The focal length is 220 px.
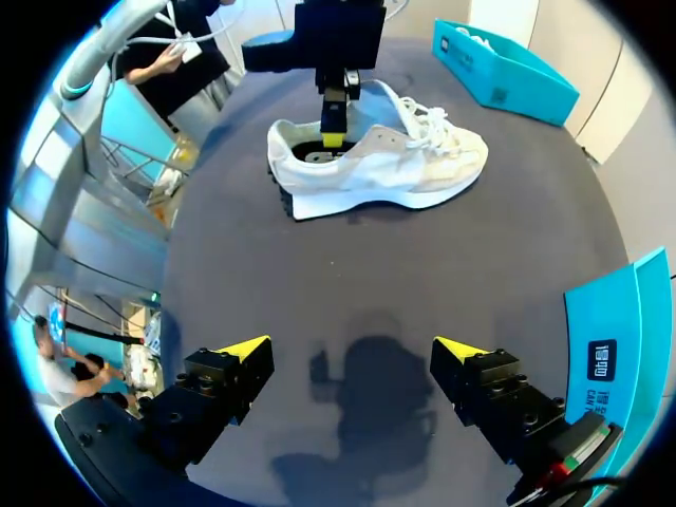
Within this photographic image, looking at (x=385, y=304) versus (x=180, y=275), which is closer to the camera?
(x=385, y=304)

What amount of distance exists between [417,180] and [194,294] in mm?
345

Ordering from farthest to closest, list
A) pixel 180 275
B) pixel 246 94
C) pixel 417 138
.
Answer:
pixel 246 94 → pixel 180 275 → pixel 417 138

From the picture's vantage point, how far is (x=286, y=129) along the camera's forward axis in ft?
0.69

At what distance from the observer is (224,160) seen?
1.161 ft

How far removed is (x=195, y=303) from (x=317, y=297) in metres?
0.19

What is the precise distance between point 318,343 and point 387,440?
0.478 feet

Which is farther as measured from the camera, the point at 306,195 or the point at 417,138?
the point at 306,195

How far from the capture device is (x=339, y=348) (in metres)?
0.23

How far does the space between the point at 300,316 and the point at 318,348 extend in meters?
0.04

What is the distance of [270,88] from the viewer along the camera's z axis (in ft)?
1.43

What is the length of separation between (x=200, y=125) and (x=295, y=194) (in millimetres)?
844

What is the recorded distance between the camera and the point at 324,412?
0.21 m

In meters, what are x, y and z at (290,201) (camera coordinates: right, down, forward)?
(-0.087, -0.083, 0.300)

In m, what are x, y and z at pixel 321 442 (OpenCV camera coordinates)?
(-0.037, 0.217, 0.198)

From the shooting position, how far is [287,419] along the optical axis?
210 mm

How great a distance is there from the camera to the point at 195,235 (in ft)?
1.00

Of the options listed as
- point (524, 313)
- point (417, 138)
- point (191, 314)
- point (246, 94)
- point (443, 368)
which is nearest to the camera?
point (443, 368)

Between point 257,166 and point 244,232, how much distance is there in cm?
12.8

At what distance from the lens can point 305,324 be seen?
0.24 metres

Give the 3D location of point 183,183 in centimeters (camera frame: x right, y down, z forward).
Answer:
(-148.7, -67.4, 145.1)

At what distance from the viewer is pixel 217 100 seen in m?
0.65
